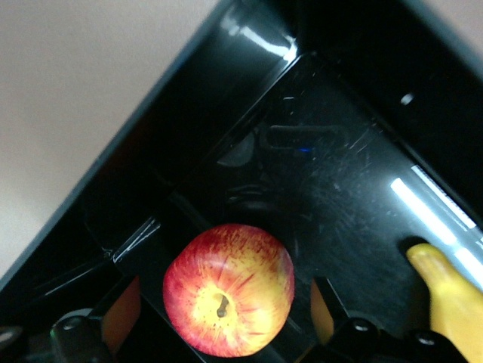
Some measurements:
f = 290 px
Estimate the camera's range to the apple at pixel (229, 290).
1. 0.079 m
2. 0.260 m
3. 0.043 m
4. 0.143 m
4. 0.143 m
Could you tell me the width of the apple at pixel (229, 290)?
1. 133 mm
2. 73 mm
2. 73 mm
